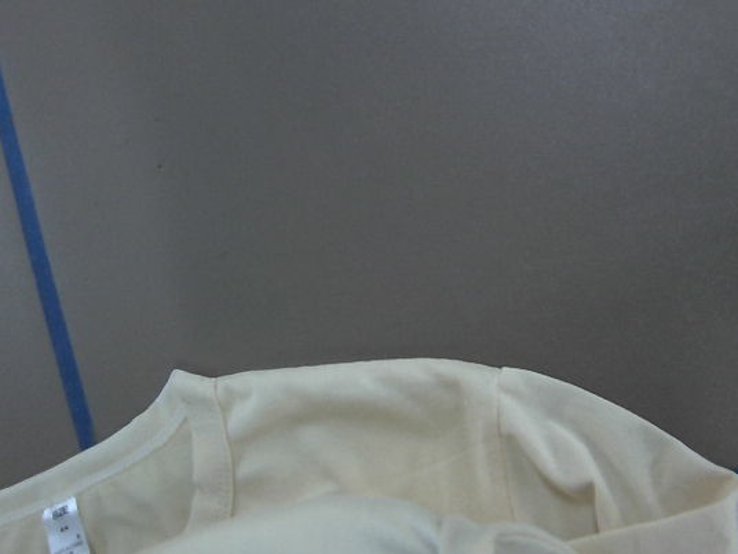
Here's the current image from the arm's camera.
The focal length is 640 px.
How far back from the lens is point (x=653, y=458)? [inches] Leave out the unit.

8.1

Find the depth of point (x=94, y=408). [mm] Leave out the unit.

291

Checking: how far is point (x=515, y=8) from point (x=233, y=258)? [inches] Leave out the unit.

5.9

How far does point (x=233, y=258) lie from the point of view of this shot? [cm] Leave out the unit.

27.1

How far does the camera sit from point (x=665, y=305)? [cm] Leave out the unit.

21.3

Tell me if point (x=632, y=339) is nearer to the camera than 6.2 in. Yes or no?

No

